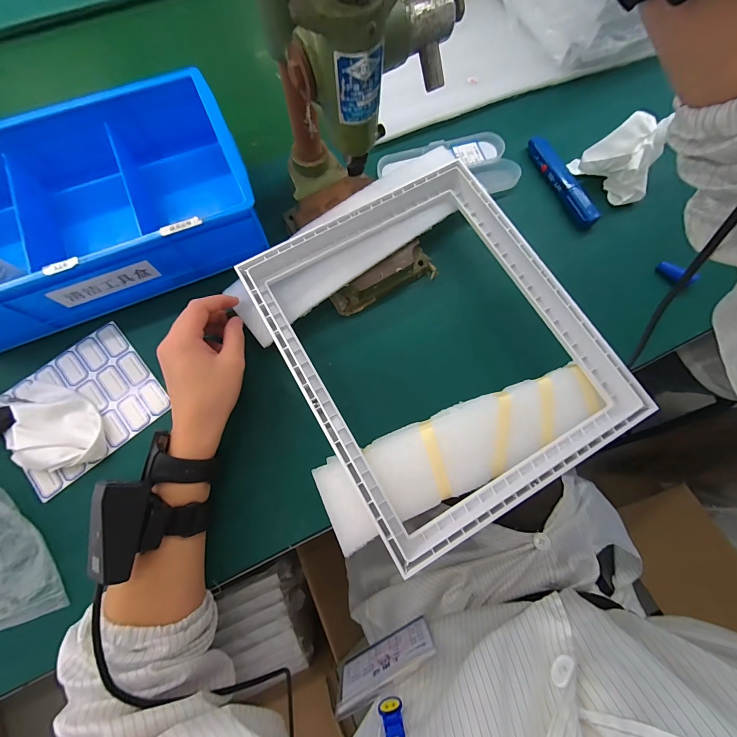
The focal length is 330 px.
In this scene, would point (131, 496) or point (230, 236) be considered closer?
point (131, 496)

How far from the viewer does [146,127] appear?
39.1 cm

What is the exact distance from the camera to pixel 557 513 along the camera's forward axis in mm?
441

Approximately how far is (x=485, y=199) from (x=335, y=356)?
0.234 metres

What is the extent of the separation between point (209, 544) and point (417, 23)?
1.492ft

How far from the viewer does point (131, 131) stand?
1.273 feet

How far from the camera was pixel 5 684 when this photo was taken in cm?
30.1

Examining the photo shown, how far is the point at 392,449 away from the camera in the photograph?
317 mm

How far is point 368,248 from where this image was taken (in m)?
0.363

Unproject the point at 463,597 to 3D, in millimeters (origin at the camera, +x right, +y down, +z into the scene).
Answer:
(116, 279, 409)

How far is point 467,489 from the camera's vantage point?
315 millimetres

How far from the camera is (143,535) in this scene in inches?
10.09

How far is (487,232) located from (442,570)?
410 millimetres

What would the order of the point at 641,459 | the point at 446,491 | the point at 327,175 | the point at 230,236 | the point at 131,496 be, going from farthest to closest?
the point at 641,459
the point at 327,175
the point at 230,236
the point at 446,491
the point at 131,496

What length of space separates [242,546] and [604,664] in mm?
294

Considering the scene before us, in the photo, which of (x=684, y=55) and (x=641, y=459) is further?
(x=641, y=459)

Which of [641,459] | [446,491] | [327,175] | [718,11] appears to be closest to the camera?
[718,11]

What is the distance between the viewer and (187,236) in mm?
328

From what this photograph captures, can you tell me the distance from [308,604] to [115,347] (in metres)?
0.661

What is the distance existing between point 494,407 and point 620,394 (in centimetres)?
11.9

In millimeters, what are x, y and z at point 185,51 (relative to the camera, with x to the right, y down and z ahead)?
(-302, -523, 553)

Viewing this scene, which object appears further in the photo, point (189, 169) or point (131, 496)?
point (189, 169)

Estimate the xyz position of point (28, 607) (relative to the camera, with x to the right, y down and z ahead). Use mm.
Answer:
(-312, 220, 307)
